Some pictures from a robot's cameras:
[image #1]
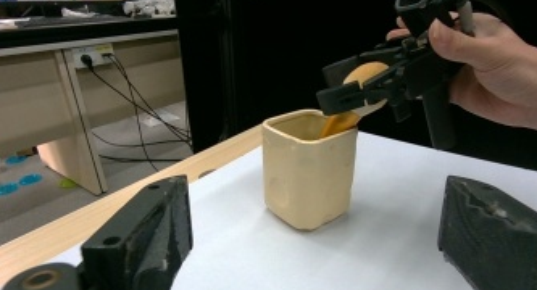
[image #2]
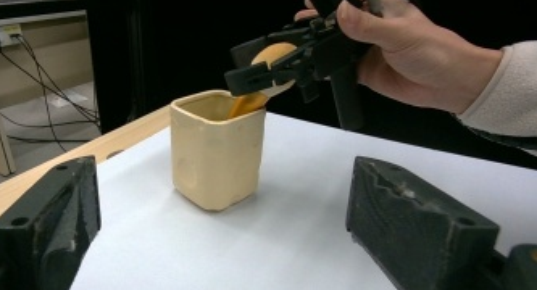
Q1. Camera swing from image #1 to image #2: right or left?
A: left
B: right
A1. B

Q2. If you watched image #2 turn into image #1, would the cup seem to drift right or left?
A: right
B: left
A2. A

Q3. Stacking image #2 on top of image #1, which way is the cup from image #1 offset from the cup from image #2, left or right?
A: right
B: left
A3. A

